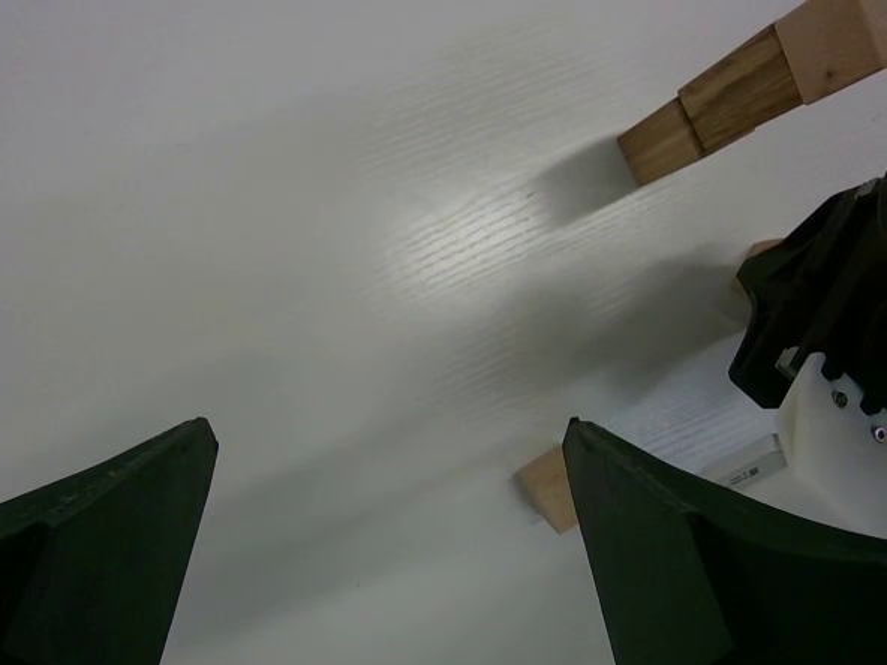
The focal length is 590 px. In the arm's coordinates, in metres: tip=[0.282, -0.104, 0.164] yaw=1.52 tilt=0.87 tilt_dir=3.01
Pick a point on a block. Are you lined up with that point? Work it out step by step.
Block: pixel (832, 38)
Going straight down, the gripper lands at: (372, 393)
Gap right in the image ~ 0.139 m
Gap up in the image ~ 0.116 m
Image right, in the arm's axes = (cos(yaw), sin(yaw)) = (cos(1.52), sin(1.52)) = (0.051, 0.999)
Image up, in the arm's axes = (-sin(yaw), cos(yaw)) = (-0.999, 0.051)
Move = gap right * image right + gap up * image up = 0.139 * (0.051, 0.999) + 0.116 * (-0.999, 0.051) = (-0.109, 0.145) m
Target = tip + move = (0.282, -0.104) + (-0.109, 0.145) = (0.173, 0.041) m
Distance to move = sqrt((-0.109)**2 + 0.145**2) = 0.181 m
Lined up (within 0.02 m)? 0.181 >= 0.02, so no
